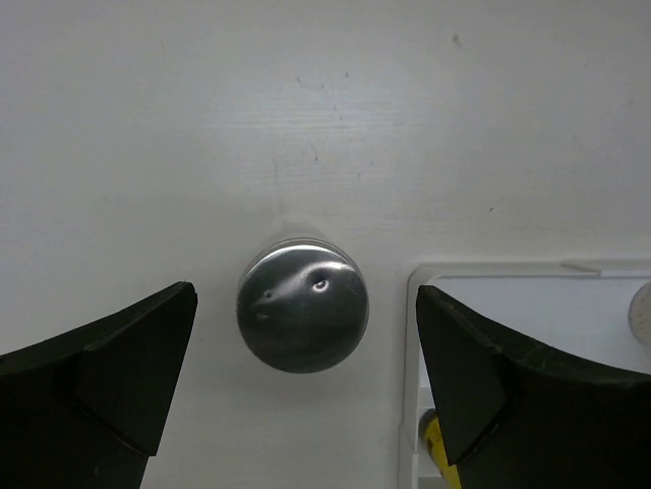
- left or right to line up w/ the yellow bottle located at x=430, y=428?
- Right
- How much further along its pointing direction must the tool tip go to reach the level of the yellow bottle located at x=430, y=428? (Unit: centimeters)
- 0.9 centimeters
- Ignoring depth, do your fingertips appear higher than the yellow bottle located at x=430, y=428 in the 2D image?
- Yes
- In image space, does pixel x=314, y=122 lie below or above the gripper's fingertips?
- Above
